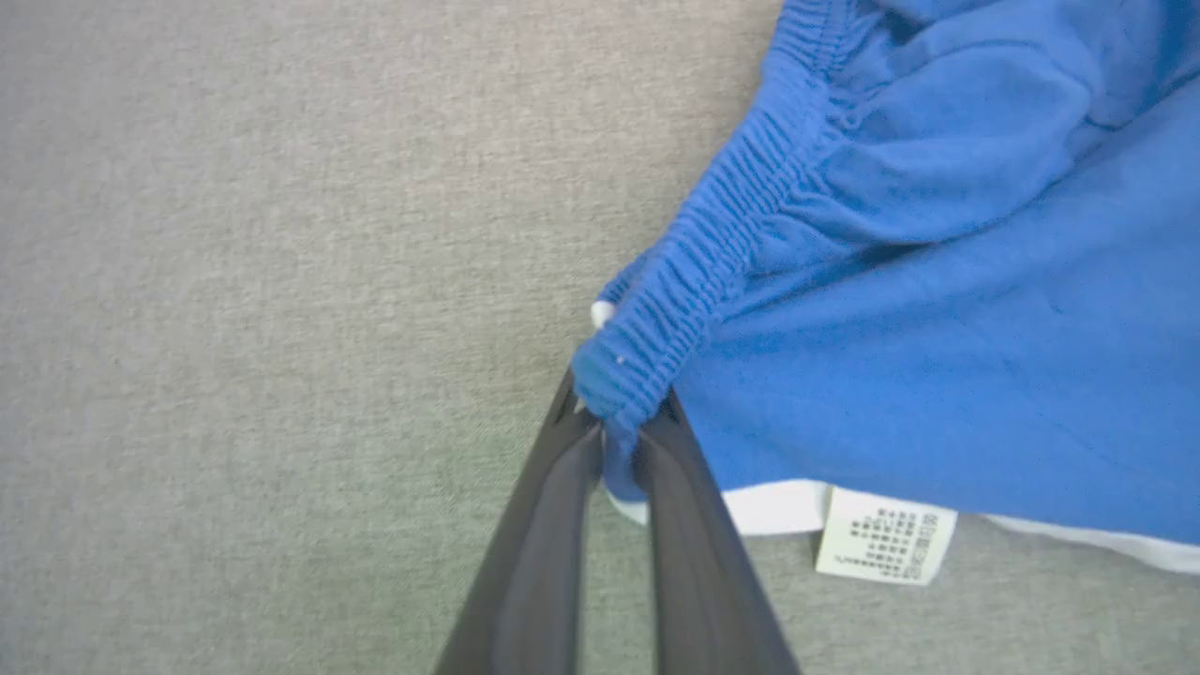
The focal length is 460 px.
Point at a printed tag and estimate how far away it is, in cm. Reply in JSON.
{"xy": [886, 549], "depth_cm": 11.0}
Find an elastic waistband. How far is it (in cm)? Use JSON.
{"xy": [721, 235], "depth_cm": 11.4}
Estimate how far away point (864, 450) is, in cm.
10.9
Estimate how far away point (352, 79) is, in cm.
15.6
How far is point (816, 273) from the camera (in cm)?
12.5
